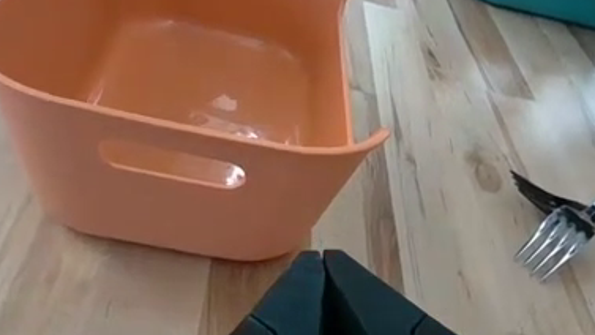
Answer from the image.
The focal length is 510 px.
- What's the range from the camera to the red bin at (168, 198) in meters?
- 0.180 meters
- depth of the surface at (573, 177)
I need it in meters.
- 0.331 meters
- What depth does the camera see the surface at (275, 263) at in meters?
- 0.223 meters
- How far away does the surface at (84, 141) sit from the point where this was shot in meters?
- 0.158 meters
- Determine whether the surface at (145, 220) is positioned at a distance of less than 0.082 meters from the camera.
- no
